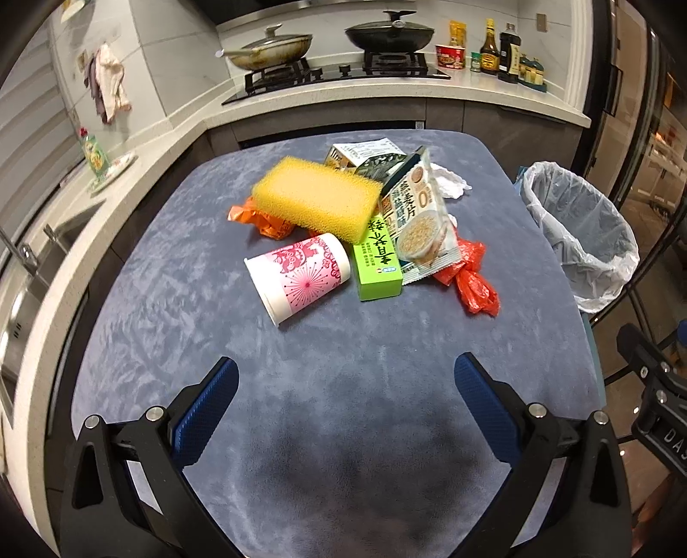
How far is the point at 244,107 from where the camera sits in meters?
0.617

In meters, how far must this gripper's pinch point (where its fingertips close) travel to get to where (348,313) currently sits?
0.119

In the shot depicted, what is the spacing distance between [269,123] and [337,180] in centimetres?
59.0

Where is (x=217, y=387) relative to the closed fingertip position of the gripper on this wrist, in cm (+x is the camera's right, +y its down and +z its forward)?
(-4.9, 0.7, -4.3)

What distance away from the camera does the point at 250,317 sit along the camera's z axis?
26.2 centimetres

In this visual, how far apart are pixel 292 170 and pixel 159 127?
0.767 meters

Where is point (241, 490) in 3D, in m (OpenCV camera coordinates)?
(-0.086, 0.178, 0.157)

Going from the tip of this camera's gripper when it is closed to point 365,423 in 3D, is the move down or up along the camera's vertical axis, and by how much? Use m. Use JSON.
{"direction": "down", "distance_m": 0.079}

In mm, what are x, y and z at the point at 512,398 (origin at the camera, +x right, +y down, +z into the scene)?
(59, 42, 72)

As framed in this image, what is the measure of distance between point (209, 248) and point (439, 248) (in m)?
0.303

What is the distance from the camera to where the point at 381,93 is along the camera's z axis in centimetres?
58.6

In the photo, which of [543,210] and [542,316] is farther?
[543,210]

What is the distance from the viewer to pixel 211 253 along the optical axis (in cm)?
33.5

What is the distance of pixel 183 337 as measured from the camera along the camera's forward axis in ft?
0.847

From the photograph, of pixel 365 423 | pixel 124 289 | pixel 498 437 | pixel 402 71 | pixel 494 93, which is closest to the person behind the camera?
pixel 498 437

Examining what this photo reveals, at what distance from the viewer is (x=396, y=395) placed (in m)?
0.197

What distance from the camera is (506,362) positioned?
194mm

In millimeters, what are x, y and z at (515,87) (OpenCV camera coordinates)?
(609, -679, 600)

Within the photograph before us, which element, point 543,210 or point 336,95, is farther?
point 336,95

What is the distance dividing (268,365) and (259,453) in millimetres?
84

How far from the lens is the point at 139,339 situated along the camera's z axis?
26.3cm

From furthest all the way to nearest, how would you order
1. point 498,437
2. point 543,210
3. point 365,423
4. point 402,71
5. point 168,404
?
point 402,71
point 543,210
point 168,404
point 365,423
point 498,437

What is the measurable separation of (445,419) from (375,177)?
28.8 centimetres

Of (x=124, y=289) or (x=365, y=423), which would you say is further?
(x=124, y=289)

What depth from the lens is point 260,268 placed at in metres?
0.211

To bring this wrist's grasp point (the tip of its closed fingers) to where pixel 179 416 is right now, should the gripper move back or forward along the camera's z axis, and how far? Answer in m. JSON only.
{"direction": "back", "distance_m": 0.065}

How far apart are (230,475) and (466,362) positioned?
21.1cm
